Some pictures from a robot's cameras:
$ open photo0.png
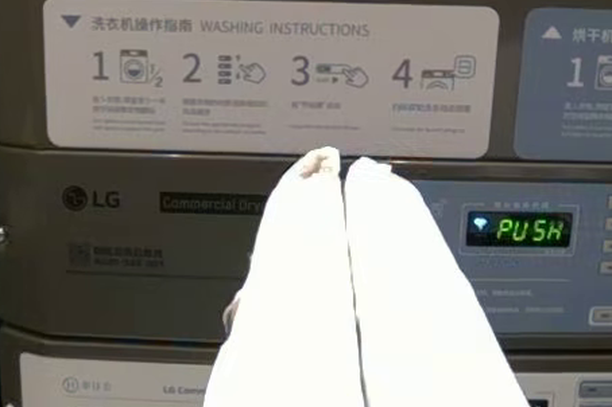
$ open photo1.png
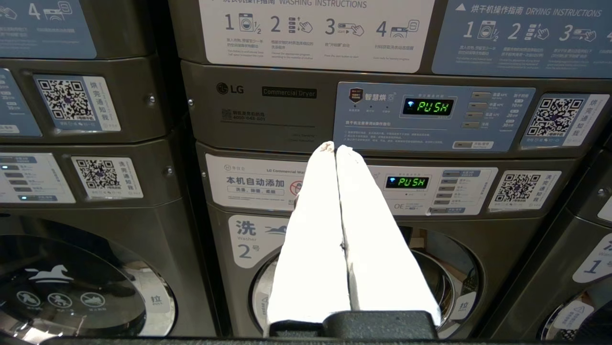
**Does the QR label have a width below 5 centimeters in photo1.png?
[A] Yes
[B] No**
B

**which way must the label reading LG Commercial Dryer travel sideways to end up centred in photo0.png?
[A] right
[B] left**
A

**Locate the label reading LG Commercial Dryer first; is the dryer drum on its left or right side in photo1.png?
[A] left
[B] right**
A

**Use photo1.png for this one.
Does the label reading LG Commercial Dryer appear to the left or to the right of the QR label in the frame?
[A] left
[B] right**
B

